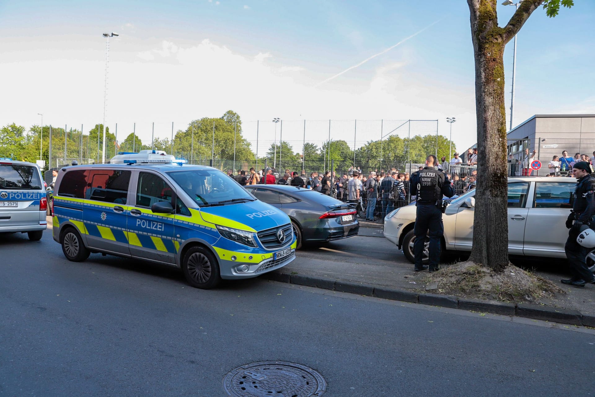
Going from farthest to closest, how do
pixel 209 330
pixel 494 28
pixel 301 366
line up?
pixel 494 28
pixel 209 330
pixel 301 366

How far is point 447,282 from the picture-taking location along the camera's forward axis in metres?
6.29

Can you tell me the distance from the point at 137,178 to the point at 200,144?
18.3 m

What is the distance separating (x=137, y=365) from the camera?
3.88 metres

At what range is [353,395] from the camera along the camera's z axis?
3.41 meters

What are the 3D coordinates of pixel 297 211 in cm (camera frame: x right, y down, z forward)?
(0, 30, 964)

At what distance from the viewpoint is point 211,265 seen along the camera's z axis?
248 inches

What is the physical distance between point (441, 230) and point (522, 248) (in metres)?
1.57

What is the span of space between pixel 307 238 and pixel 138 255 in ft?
12.2

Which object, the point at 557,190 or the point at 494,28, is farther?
the point at 557,190

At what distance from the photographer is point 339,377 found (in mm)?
3727

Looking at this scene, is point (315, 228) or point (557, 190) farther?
point (315, 228)

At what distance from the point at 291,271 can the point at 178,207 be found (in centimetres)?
211

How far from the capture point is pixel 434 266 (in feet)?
23.9

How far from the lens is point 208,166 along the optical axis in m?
7.91

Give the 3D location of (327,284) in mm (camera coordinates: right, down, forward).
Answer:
(462, 1311, 6672)

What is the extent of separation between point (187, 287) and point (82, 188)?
10.0ft

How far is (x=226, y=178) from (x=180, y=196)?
125cm

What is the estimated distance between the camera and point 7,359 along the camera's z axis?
3955 millimetres

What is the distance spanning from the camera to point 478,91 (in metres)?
6.40

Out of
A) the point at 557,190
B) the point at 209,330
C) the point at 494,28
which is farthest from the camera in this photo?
the point at 557,190

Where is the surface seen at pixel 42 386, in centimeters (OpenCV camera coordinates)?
(-203, 149, 347)

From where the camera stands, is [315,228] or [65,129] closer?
[315,228]
